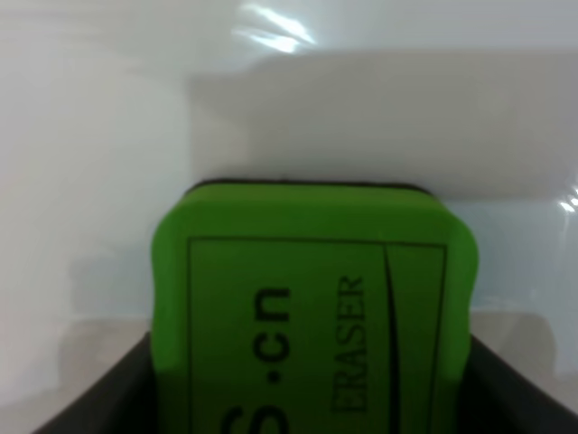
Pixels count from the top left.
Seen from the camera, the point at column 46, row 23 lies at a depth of 10.6 centimetres.
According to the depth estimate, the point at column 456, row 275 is 9.4 centimetres from the camera.
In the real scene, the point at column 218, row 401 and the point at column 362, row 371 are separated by 2.7 centimetres, point to point.
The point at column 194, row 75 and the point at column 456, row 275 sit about 6.3 centimetres from each other.
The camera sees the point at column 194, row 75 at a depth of 11.0 centimetres.
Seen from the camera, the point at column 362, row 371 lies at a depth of 9.8 centimetres.
